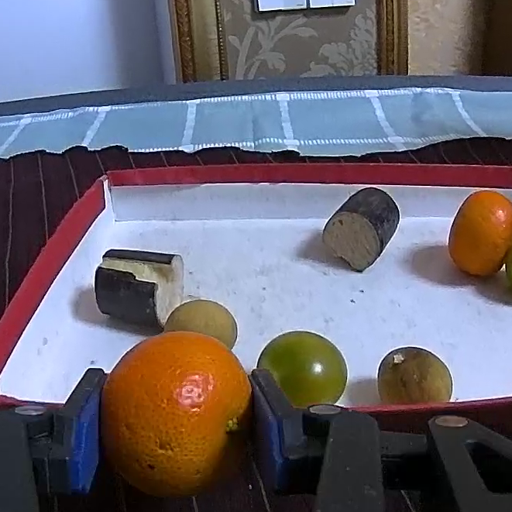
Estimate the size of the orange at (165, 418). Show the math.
True size ≈ 4.0 cm
Endpoints: (134, 487), (205, 334)
Apparent size = √((205 - 134)² + (487 - 334)²) = 169 px
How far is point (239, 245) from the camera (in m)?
0.332
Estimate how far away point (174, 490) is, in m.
0.125
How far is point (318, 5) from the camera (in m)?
0.848
